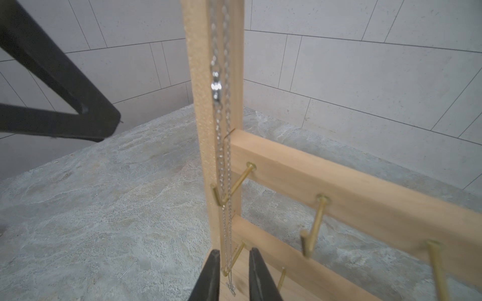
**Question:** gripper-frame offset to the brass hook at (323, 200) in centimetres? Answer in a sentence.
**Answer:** Relative to the gripper's fingertips, the brass hook at (323, 200) is positioned 4.2 cm right, 3.6 cm up and 0.1 cm forward.

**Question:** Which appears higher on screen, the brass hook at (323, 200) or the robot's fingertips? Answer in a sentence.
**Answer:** The brass hook at (323, 200) is higher in the image.

